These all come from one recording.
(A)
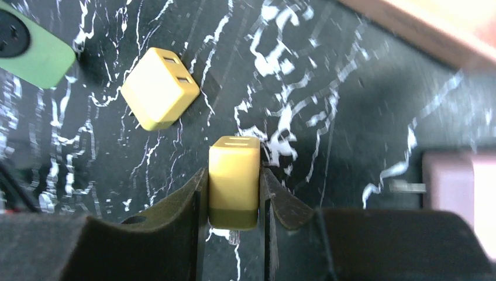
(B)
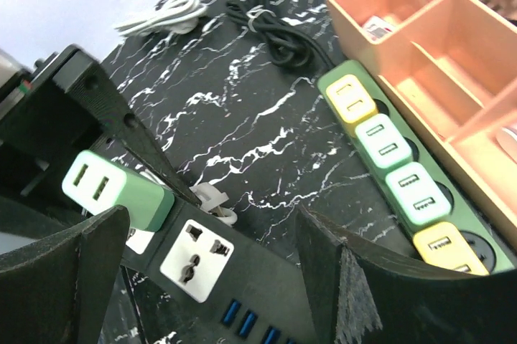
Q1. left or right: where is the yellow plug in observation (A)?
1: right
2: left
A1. 2

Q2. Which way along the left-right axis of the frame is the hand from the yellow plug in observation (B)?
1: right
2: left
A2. 2

